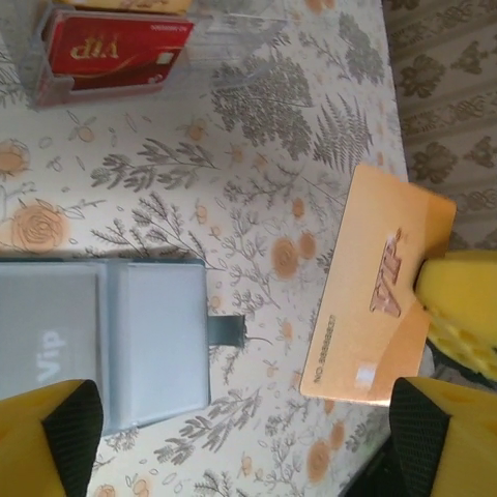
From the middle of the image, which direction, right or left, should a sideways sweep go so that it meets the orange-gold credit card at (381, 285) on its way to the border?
right
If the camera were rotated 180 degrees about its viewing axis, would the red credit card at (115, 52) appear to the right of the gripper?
yes
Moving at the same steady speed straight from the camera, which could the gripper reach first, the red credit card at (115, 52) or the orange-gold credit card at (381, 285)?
the orange-gold credit card
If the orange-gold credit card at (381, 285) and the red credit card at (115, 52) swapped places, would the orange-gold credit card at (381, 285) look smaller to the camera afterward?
yes
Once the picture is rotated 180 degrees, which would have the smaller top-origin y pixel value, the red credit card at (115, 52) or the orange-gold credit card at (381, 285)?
the orange-gold credit card
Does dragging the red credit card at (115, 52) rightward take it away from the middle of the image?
no
